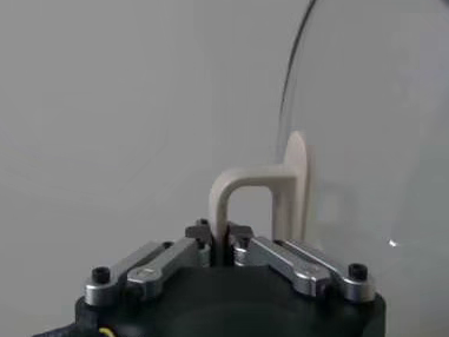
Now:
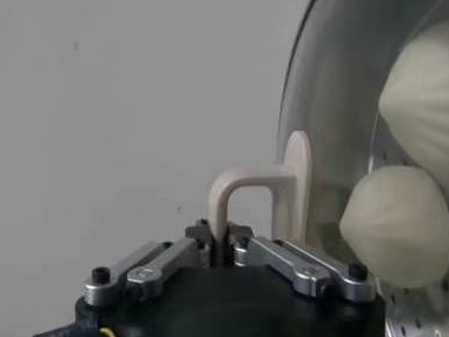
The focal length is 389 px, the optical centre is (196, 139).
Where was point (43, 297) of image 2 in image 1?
[156, 65]
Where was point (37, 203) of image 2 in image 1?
out of view
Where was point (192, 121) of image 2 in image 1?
out of view
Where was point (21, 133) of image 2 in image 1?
out of view
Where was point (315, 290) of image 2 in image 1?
on the gripper
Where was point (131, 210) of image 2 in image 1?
out of view
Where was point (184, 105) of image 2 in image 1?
out of view
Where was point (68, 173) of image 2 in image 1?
out of view
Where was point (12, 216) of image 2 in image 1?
out of view
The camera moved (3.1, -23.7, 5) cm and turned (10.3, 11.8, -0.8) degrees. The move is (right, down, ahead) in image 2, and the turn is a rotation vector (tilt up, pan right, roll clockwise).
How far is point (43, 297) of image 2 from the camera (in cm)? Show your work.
Match in image 1: (156, 65)
Lens distortion: small
With the camera's turn undone = (156, 65) rotated by (-10.3, -11.8, 0.8) degrees = (74, 133)
Disparity in y = 133 - 297 = -164 px
Pixels from centre = 133 - 139 = -6 px
Depth = (focal length * move down - pixels from centre * move ahead) / disparity = (389 * (-23.7) - (-6) * 5) / (-164) = (-9219.3 - (-30)) / (-164) = -9189.3 / (-164) = 56.0 cm
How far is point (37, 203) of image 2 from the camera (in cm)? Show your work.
Match in image 1: out of view, so can't triangulate
Estimated depth ≈ 54.2 cm
